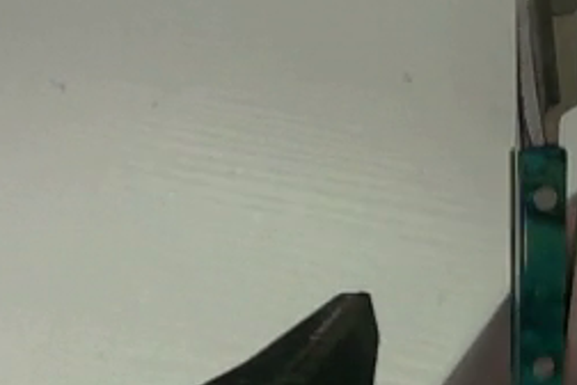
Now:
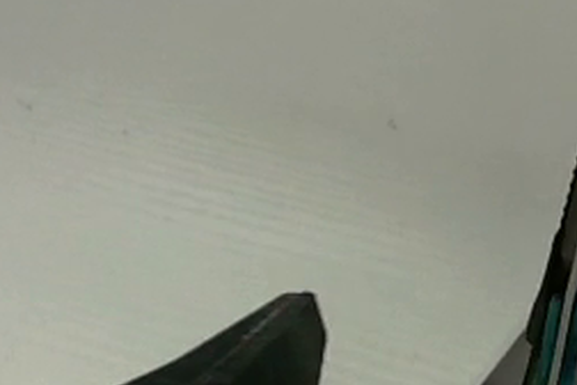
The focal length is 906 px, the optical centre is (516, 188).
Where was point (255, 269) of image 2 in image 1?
[284, 225]
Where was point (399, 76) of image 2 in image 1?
[410, 33]
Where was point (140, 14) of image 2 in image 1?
out of view
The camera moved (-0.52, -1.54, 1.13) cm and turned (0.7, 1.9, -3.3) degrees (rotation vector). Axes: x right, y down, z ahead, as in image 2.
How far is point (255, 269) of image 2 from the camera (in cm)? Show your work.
Same point in image 1: (284, 225)
Lens distortion: small
Without the rotation = (284, 225) rotated by (-0.7, -1.9, 3.3) degrees = (250, 222)
Disparity in y = 222 - 269 = -47 px
Pixels from centre = 222 - 188 = 34 px
Depth = (focal length * move down - pixels from centre * move ahead) / disparity = (906 * (-1.54) - 34 * 1.13) / (-47) = (-1395.24 - 38.42) / (-47) = -1433.66 / (-47) = 30.5 cm
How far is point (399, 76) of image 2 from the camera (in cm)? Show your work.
Same point in image 1: (410, 33)
Lens distortion: small
Without the rotation = (410, 33) rotated by (-0.7, -1.9, 3.3) degrees = (389, 37)
Disparity in y = 37 - 76 = -39 px
Pixels from centre = 37 - 188 = -151 px
Depth = (focal length * move down - pixels from centre * move ahead) / disparity = (906 * (-1.54) - (-151) * 1.13) / (-39) = (-1395.24 - (-170.63)) / (-39) = -1224.61 / (-39) = 31.4 cm
